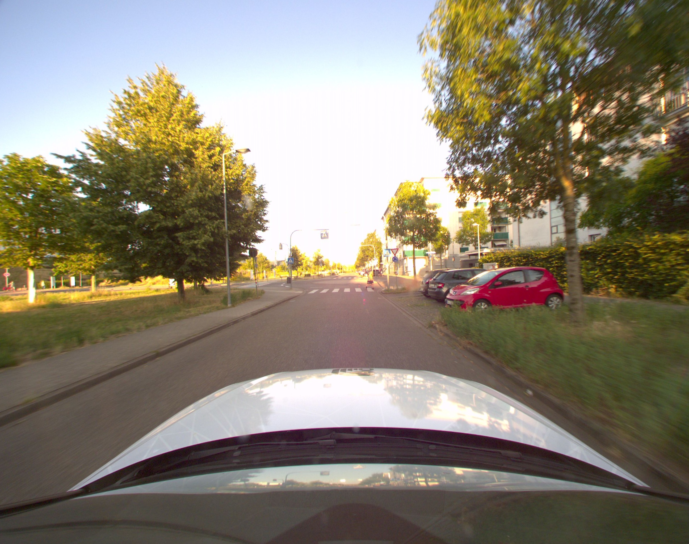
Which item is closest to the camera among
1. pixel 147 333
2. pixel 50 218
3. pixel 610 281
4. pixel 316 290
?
pixel 147 333

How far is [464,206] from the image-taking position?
700cm

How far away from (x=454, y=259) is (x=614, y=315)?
147 feet

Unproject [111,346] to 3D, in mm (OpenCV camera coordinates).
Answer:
(-5173, 1642, 5612)

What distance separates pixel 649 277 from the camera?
8.38 m

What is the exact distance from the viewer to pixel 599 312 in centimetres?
535

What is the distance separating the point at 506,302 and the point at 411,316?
2.90m

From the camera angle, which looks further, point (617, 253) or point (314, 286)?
point (314, 286)

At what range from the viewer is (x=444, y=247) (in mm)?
43066

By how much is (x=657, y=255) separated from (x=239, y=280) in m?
50.4

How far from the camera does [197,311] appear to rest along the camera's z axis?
10031 mm

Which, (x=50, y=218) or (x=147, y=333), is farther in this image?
(x=50, y=218)

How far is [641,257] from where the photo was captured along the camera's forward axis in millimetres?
8602

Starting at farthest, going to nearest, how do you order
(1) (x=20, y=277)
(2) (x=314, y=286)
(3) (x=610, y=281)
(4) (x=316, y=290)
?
1. (1) (x=20, y=277)
2. (2) (x=314, y=286)
3. (4) (x=316, y=290)
4. (3) (x=610, y=281)

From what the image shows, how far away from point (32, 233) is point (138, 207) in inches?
300

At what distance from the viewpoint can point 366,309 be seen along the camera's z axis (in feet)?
35.5

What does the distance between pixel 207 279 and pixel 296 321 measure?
978 cm

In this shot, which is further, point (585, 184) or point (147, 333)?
point (147, 333)

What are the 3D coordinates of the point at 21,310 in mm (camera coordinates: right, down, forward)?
(-16999, 2036, 13369)

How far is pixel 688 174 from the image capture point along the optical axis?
9.06 metres

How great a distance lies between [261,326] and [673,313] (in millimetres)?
9636

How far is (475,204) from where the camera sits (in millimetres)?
6922

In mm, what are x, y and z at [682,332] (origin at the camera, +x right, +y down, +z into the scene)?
(5119, 934, 3957)
